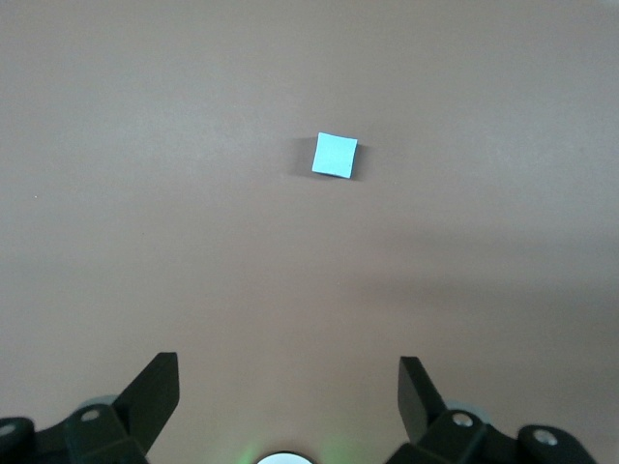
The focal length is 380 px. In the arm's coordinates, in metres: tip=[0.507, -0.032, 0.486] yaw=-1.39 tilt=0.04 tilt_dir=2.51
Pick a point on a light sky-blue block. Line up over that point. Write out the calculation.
Light sky-blue block: at (334, 159)
Where the gripper would land: (314, 240)
Gap right in the image ≈ 0.034 m
Gap up in the image ≈ 0.132 m
Image right, in the arm's axes = (cos(yaw), sin(yaw)) = (cos(-1.39), sin(-1.39)) = (0.180, -0.984)
Image up, in the arm's axes = (-sin(yaw), cos(yaw)) = (0.984, 0.180)
Move = gap right * image right + gap up * image up = 0.034 * (0.180, -0.984) + 0.132 * (0.984, 0.180) = (0.136, -0.010) m
Target = tip + move = (0.507, -0.032) + (0.136, -0.010) = (0.643, -0.042) m
Distance to move = sqrt(0.136^2 + (-0.010)^2) = 0.136 m
Lined up before moving (within 0.02 m)? 0.136 >= 0.02, so no
